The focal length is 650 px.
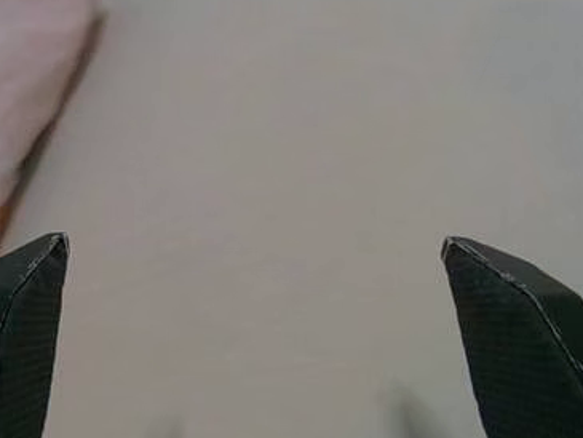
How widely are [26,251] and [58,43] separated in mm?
298

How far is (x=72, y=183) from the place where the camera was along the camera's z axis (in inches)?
12.79

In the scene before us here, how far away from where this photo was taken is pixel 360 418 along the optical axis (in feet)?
0.62

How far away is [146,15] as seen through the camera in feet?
1.38

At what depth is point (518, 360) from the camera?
93mm

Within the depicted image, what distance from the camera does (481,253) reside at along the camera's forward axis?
108mm

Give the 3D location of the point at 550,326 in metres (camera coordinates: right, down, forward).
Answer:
(0.032, 0.013, 0.087)

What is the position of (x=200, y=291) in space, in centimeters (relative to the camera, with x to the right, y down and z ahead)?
(-3.4, 2.7, 24.2)

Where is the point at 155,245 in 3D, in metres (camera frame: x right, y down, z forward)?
(-0.057, 0.011, 0.268)

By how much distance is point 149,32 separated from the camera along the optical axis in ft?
1.31

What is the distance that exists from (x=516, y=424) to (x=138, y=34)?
0.37 metres

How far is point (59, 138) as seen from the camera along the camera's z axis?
1.178 feet

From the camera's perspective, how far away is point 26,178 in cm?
34.6

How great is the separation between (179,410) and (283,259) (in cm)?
6.3

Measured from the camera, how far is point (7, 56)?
0.33m

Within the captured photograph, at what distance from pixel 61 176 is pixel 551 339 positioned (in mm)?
294
